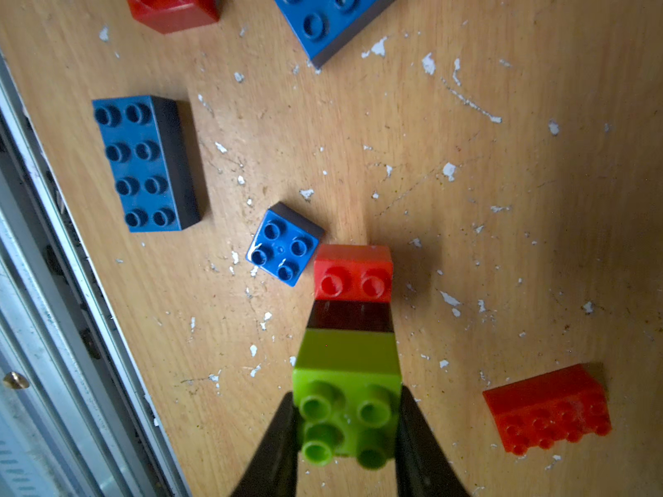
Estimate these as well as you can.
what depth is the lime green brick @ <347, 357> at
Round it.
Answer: 3 in.
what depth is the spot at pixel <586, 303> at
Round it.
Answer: 6 in.
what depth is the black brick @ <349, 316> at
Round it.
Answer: 4 in.
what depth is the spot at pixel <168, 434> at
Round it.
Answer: 9 in.
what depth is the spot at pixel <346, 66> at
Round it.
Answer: 5 in.
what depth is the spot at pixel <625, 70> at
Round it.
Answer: 5 in.
